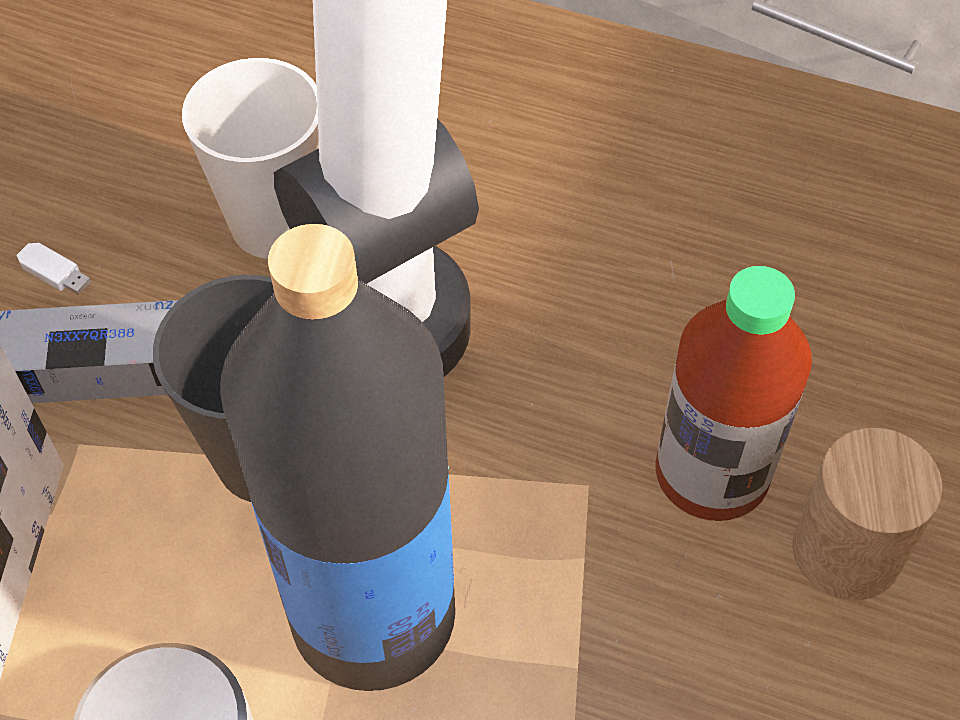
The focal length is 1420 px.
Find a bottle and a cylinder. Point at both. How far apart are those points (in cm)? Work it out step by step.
Bottle: at (733, 398), depth ≈ 68.1 cm
Cylinder: at (866, 512), depth ≈ 69.4 cm
Difference across the image ≈ 8.8 cm
Depth difference = 69.4 - 68.1 = 1.3 cm
Straight-line distance = √(difference across the image² + depth difference²) = √(8.8² + 1.3²) = 8.9 cm
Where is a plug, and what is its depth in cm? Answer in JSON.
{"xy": [52, 268], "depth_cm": 86.9}
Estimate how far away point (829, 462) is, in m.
0.709
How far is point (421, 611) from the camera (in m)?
0.672
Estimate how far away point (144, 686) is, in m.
0.695
